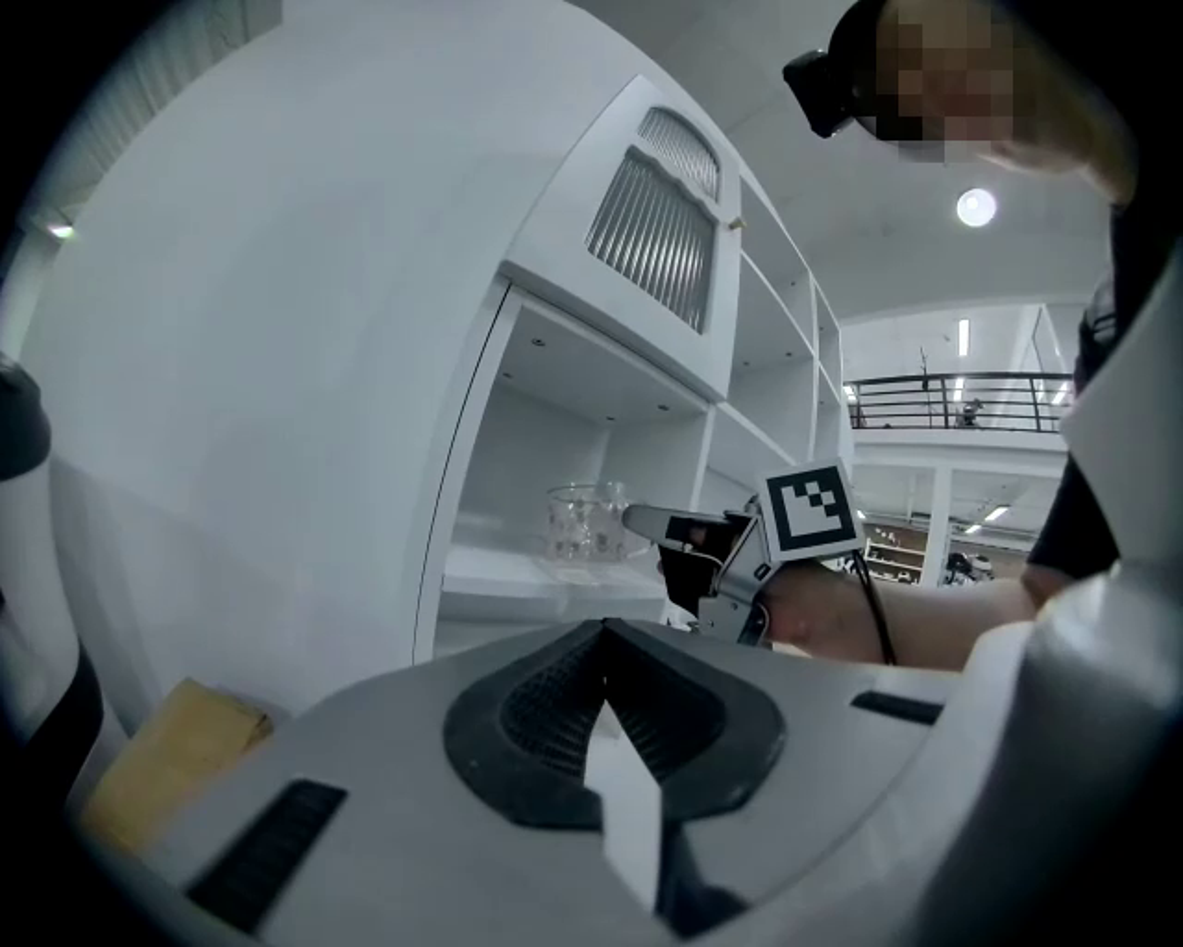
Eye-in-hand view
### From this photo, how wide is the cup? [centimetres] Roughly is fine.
8 centimeters wide.

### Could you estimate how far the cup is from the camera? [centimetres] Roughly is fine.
I'd say 28 centimeters.

